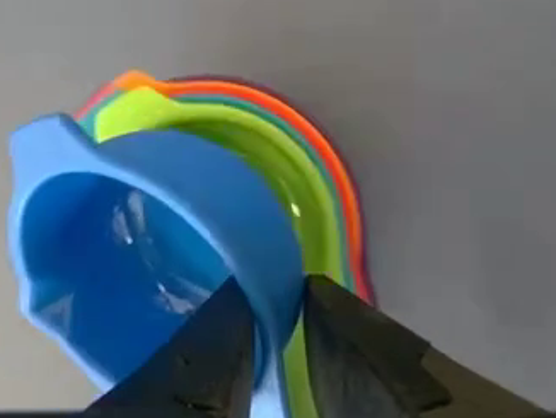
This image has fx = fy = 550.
* **sideways alignment to the small blue cup:** 30 mm to the left
* **wrist frame vert delta from the gripper axis to the small blue cup:** 7 mm up
